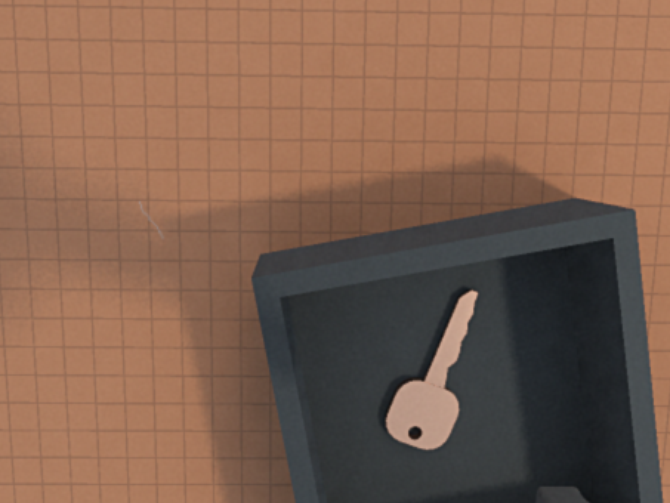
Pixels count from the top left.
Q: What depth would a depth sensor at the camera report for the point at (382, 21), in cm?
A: 19.2
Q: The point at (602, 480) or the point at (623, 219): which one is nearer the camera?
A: point at (623, 219)
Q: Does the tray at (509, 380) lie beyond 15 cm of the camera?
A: yes
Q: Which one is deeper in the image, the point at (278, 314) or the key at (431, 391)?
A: key at (431, 391)
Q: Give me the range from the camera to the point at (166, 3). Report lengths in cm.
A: 18.9
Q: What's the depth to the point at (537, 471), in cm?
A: 20.8
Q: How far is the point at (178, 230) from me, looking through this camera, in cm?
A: 19.7
